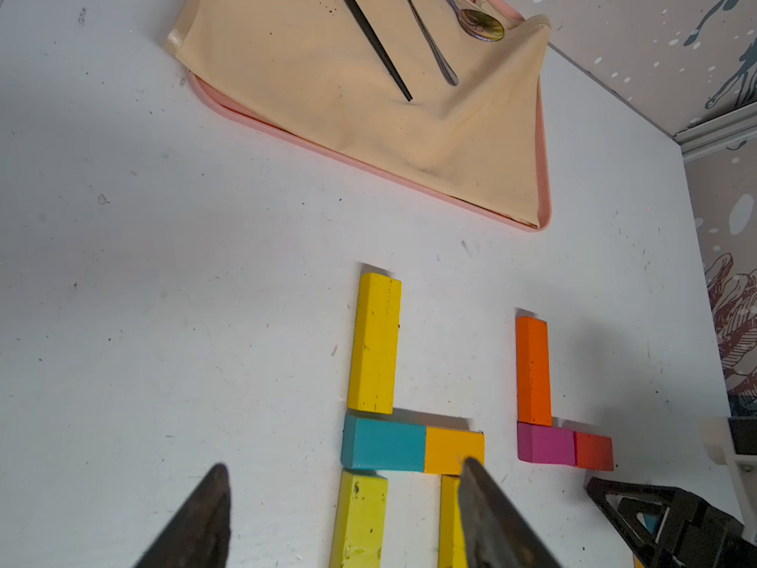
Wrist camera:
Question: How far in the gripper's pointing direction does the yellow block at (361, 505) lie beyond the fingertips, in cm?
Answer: 9.0 cm

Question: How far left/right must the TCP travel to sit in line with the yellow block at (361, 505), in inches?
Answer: 0.5 in to the right

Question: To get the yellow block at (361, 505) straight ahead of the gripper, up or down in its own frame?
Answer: down

